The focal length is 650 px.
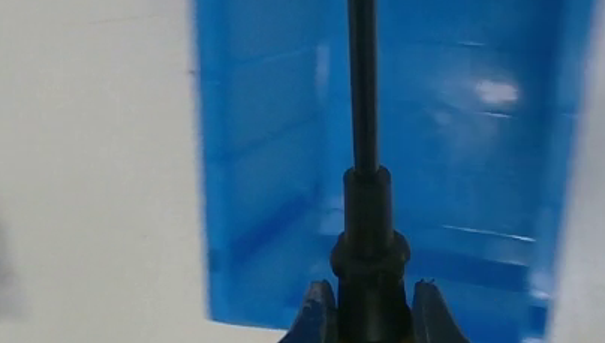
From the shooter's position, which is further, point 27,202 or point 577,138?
point 27,202

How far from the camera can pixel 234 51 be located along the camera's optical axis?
295 millimetres

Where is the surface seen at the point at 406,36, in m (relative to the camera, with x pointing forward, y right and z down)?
(0.343, 0.056, -0.071)

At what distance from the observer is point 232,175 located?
307mm

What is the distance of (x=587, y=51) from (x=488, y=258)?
0.125m

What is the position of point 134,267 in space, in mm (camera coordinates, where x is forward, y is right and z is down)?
(478, -119, 69)

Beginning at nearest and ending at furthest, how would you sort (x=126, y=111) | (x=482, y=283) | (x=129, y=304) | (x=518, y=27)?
(x=518, y=27) → (x=482, y=283) → (x=126, y=111) → (x=129, y=304)

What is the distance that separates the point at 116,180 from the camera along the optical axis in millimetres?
464

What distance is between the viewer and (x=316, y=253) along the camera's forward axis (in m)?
0.391

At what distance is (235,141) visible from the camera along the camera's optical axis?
0.305m

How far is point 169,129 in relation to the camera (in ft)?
1.431

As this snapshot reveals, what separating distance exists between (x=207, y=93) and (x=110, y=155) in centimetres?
19.7

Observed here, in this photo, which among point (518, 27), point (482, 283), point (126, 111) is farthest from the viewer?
point (126, 111)

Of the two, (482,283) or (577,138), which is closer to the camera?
(577,138)

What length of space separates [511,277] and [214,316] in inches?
6.36

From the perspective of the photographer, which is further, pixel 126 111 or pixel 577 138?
pixel 126 111

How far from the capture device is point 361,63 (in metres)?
0.119

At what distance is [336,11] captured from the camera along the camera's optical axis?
0.364 meters

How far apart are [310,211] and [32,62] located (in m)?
0.223

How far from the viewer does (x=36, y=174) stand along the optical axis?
1.608 feet

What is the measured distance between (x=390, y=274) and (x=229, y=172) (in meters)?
0.191

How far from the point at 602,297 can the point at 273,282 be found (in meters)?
0.183

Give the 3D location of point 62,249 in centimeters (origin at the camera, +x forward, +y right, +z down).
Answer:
(49.9, -17.5, 5.8)
